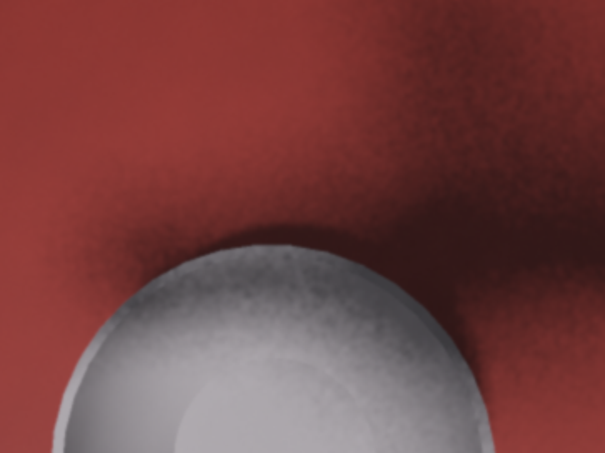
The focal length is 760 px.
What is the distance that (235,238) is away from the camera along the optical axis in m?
0.25

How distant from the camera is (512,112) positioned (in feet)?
0.86

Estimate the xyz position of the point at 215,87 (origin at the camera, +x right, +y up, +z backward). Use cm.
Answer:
(-3.1, 4.9, -26.9)

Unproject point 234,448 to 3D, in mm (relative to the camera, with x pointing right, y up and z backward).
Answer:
(-21, -69, -228)

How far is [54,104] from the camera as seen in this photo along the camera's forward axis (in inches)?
10.56

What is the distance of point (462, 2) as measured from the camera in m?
0.28

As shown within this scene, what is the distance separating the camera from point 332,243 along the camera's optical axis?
0.825ft

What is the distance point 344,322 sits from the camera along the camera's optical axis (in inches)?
8.92

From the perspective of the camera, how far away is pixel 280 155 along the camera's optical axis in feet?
0.85

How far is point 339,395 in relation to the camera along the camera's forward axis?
233 mm

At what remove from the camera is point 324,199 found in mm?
256
